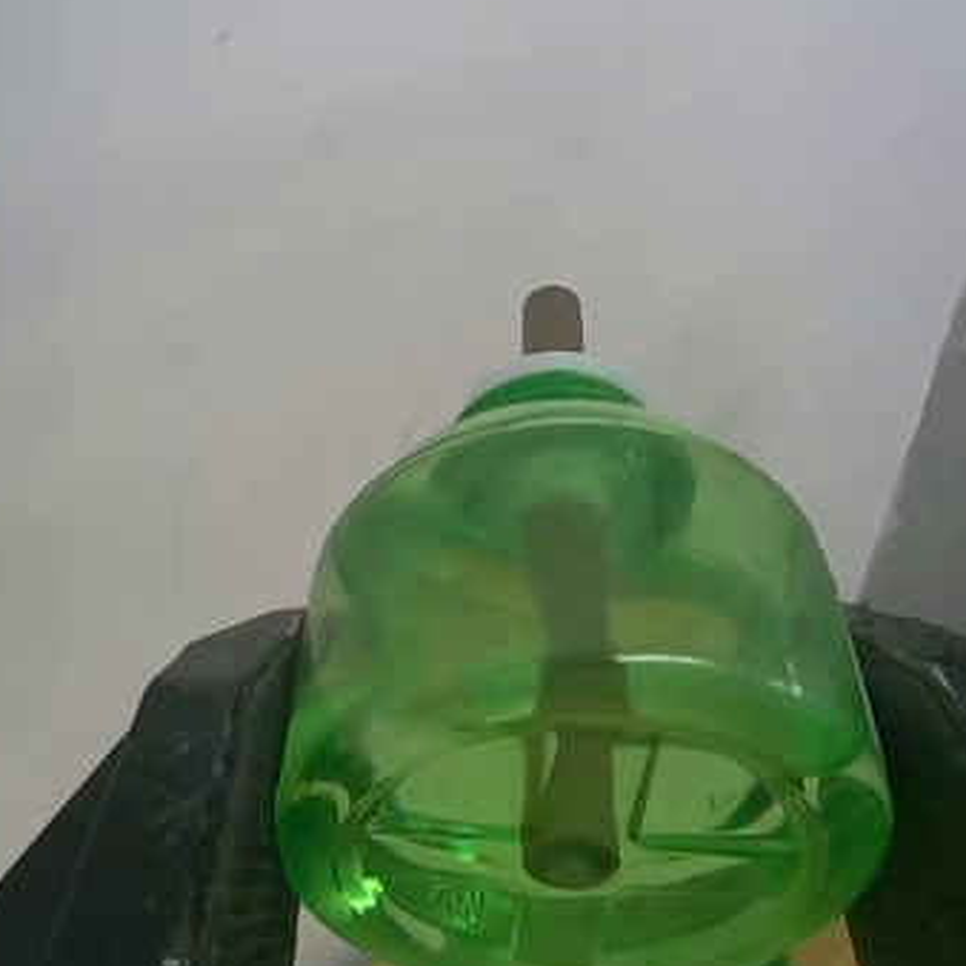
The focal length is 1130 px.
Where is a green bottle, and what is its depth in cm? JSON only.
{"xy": [587, 761], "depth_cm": 7.4}
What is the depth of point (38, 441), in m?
0.209
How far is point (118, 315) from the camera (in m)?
0.215
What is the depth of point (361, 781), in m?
0.076
